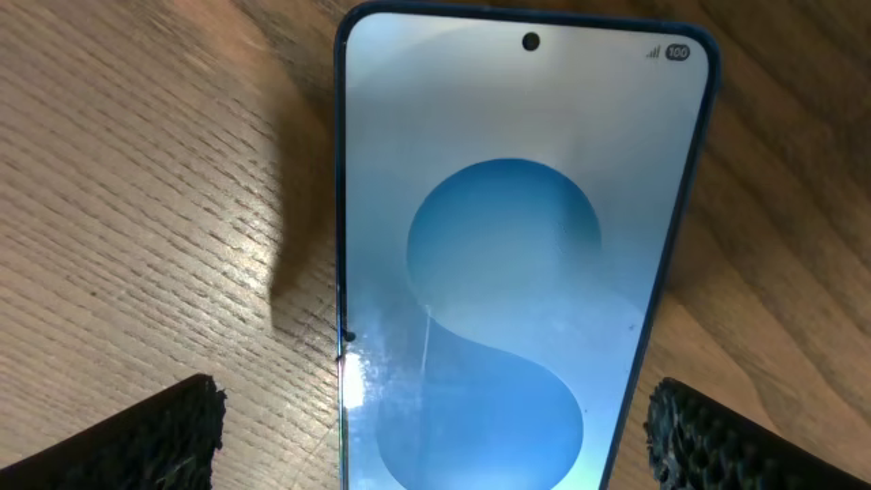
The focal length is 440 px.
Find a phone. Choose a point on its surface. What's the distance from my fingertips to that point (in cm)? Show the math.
Where the fingertips would meet: at (434, 402), depth ~ 9.5 cm
Phone: at (521, 116), depth ~ 9.1 cm
Ahead = object depth - fingertip depth = 9.1 - 9.5 = -0.4 cm
Right of the fingertips ~ 1.8 cm
Down from the fingertips ~ -6.0 cm
Distance = sqrt(ahead**2 + right**2 + down**2) = sqrt((-0.4)**2 + 1.8**2 + (-6.0)**2) = 6.3 cm
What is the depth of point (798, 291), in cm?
11.5
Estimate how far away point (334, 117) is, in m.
0.099
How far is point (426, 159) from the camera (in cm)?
9.3
